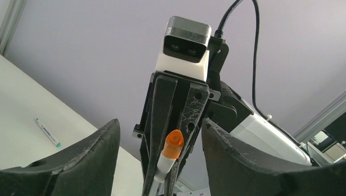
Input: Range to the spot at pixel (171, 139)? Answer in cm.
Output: 14.6 centimeters
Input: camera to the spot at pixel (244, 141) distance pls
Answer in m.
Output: 0.346 meters
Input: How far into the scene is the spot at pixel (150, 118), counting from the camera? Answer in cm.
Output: 23.1 centimeters
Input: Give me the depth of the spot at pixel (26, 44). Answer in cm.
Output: 73.0 centimeters
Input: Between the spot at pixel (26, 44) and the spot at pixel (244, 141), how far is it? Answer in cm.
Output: 81.3 centimeters
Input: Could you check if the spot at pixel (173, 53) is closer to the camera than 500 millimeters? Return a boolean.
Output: true
